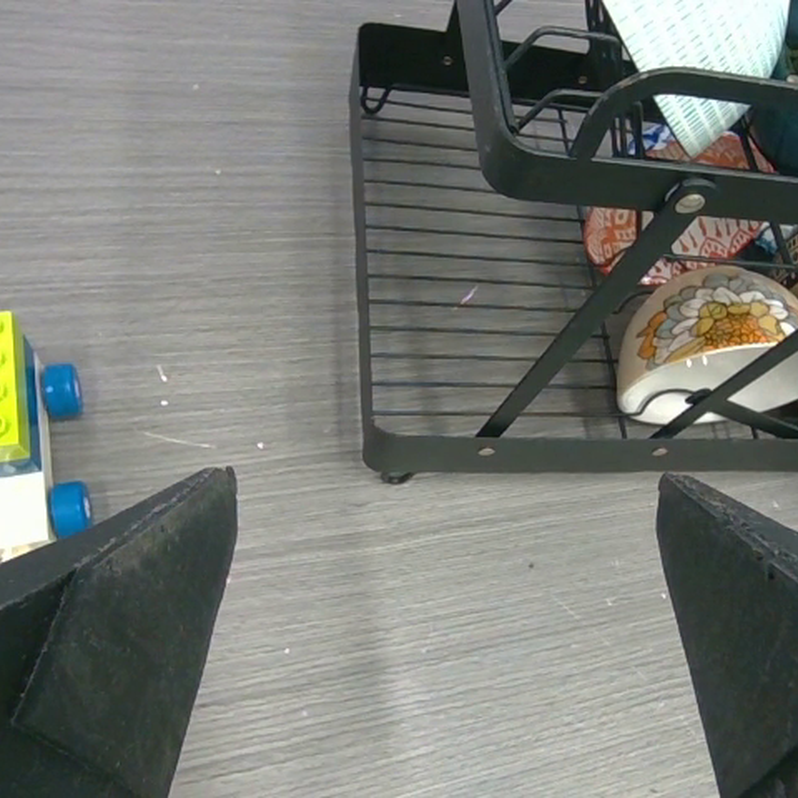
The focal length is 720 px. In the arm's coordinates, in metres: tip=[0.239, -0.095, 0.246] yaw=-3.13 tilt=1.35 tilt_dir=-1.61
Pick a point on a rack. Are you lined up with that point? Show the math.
Rack: at (494, 123)
Spot straight below the gripper: (334, 652)
Error right in the image ≈ 0.010 m
Error up in the image ≈ 0.097 m
Image right, in the arm's axes = (cos(yaw), sin(yaw)) = (cos(-3.13), sin(-3.13)) = (-1.000, -0.012)
Image up, in the arm's axes = (-sin(yaw), cos(yaw)) = (0.012, -1.000)
Move = error right × image right + error up × image up = 0.010 × (-1.000, -0.012) + 0.097 × (0.012, -1.000) = (-0.009, -0.097) m
Target = tip + move = (0.239, -0.095) + (-0.009, -0.097) = (0.230, -0.192) m
Length of the move = √((-0.009)² + (-0.097)²) = 0.097 m
Lined up (within 0.02 m)? 0.097 ≥ 0.02, so no
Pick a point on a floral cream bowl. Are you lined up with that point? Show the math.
Floral cream bowl: at (719, 315)
Spot straight below the gripper: (334, 652)
Error right in the image ≈ 0.167 m
Error up in the image ≈ 0.149 m
Image right, in the arm's axes = (cos(yaw), sin(yaw)) = (cos(-3.13), sin(-3.13)) = (-1.000, -0.012)
Image up, in the arm's axes = (-sin(yaw), cos(yaw)) = (0.012, -1.000)
Move = error right × image right + error up × image up = 0.167 × (-1.000, -0.012) + 0.149 × (0.012, -1.000) = (-0.165, -0.151) m
Target = tip + move = (0.239, -0.095) + (-0.165, -0.151) = (0.074, -0.246) m
Length of the move = √((-0.165)² + (-0.151)²) = 0.224 m
Lined up (within 0.02 m)? 0.224 ≥ 0.02, so no
